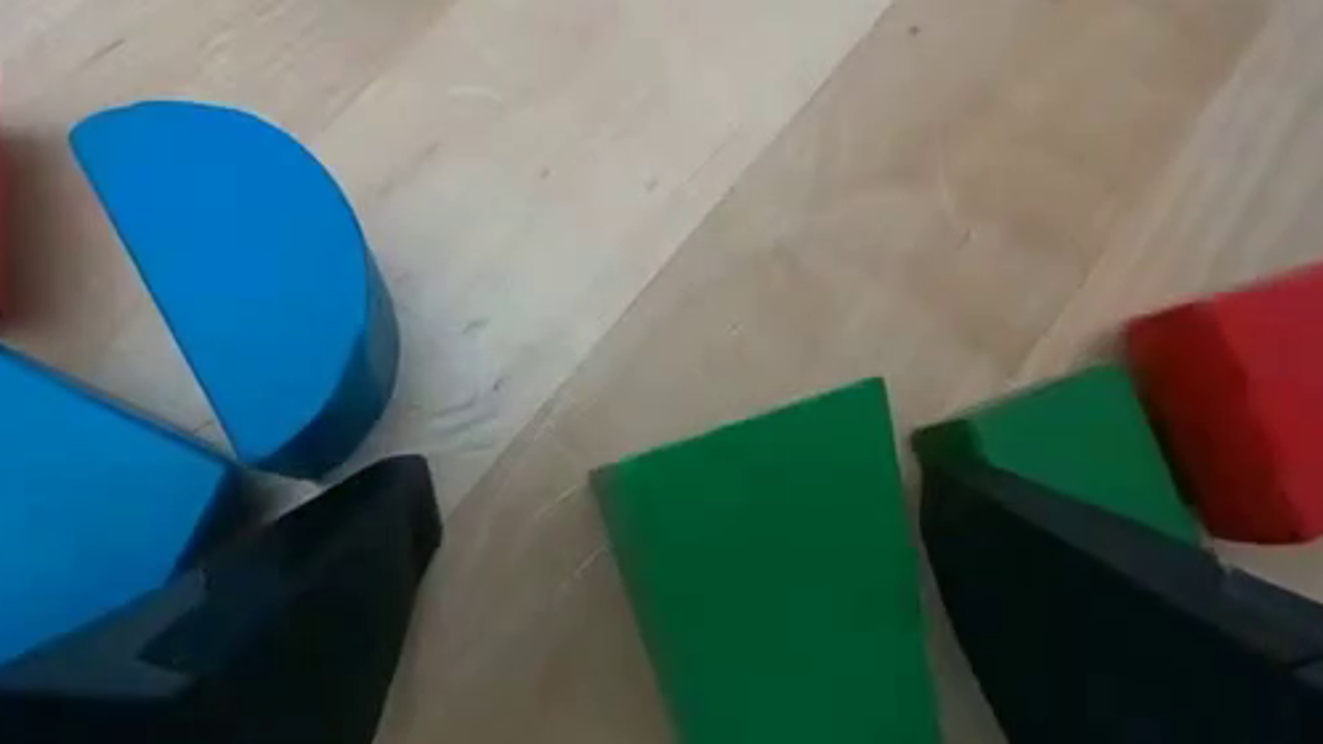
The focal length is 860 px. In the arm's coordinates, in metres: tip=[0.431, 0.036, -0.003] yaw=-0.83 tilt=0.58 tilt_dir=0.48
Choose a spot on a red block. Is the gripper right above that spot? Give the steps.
Red block: at (1292, 389)
Spot straight below the gripper: (662, 503)
Error right in the image ≈ 0.074 m
Error up in the image ≈ 0.012 m
Image right, in the arm's axes = (cos(yaw), sin(yaw)) = (cos(-0.83), sin(-0.83)) = (0.675, -0.738)
Image up, in the arm's axes = (-sin(yaw), cos(yaw)) = (0.738, 0.675)
Move = error right * image right + error up * image up = 0.074 * (0.675, -0.738) + 0.012 * (0.738, 0.675) = (0.059, -0.047) m
New position = tip + move = (0.431, 0.036) + (0.059, -0.047) = (0.490, -0.011) m
Distance to move = sqrt(0.059^2 + (-0.047)^2) = 0.075 m
Lined up (within 0.02 m)? 0.075 >= 0.02, so no
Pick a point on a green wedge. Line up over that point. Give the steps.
Green wedge: at (793, 599)
Spot straight below the gripper: (662, 503)
Error right in the image ≈ 0.008 m
Error up in the image ≈ -0.011 m
Image right, in the arm's axes = (cos(yaw), sin(yaw)) = (cos(-0.83), sin(-0.83)) = (0.675, -0.738)
Image up, in the arm's axes = (-sin(yaw), cos(yaw)) = (0.738, 0.675)
Move = error right * image right + error up * image up = 0.008 * (0.675, -0.738) + (-0.011) * (0.738, 0.675) = (-0.003, -0.013) m
New position = tip + move = (0.431, 0.036) + (-0.003, -0.013) = (0.428, 0.023) m
Distance to move = sqrt((-0.003)^2 + (-0.013)^2) = 0.013 m
Already lined up (within 0.02 m)? 0.013 < 0.02, so yes
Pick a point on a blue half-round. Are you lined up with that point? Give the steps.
Blue half-round: at (245, 267)
Spot straight below the gripper: (662, 503)
Error right in the image ≈ -0.046 m
Error up in the image ≈ 0.021 m
Image right, in the arm's axes = (cos(yaw), sin(yaw)) = (cos(-0.83), sin(-0.83)) = (0.675, -0.738)
Image up, in the arm's axes = (-sin(yaw), cos(yaw)) = (0.738, 0.675)
Move = error right * image right + error up * image up = -0.046 * (0.675, -0.738) + 0.021 * (0.738, 0.675) = (-0.016, 0.048) m
New position = tip + move = (0.431, 0.036) + (-0.016, 0.048) = (0.415, 0.084) m
Distance to move = sqrt((-0.016)^2 + 0.048^2) = 0.051 m
Lined up (within 0.02 m)? 0.051 >= 0.02, so no
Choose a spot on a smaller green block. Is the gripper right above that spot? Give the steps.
Smaller green block: at (1069, 442)
Spot straight below the gripper: (662, 503)
Error right in the image ≈ 0.046 m
Error up in the image ≈ 0.006 m
Image right, in the arm's axes = (cos(yaw), sin(yaw)) = (cos(-0.83), sin(-0.83)) = (0.675, -0.738)
Image up, in the arm's axes = (-sin(yaw), cos(yaw)) = (0.738, 0.675)
Move = error right * image right + error up * image up = 0.046 * (0.675, -0.738) + 0.006 * (0.738, 0.675) = (0.035, -0.030) m
New position = tip + move = (0.431, 0.036) + (0.035, -0.030) = (0.466, 0.006) m
Distance to move = sqrt(0.035^2 + (-0.030)^2) = 0.046 m
Lined up (within 0.02 m)? 0.046 >= 0.02, so no
